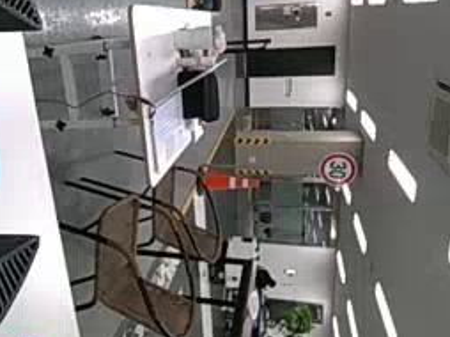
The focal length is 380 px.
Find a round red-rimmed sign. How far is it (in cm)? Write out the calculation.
Location: (337, 169)
Opposite edges: (319, 169), (356, 169)
Span in the image = 356 - 319 = 37 px
Physical span ~ 46.5 cm
Distance = focal length * physical span / span in the image = 380 * 46.5 / 37 = 477.6 cm
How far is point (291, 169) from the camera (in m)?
8.288
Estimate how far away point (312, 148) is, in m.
8.028
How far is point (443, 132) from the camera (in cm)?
387.7
